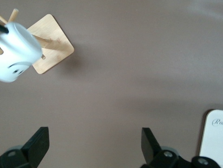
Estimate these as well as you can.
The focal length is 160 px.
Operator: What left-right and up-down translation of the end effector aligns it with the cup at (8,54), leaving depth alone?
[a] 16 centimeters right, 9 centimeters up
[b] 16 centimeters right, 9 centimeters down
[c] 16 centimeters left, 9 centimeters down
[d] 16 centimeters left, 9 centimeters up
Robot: d
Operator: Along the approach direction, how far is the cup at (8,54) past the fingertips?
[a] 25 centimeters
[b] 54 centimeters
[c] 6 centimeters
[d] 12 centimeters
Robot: d
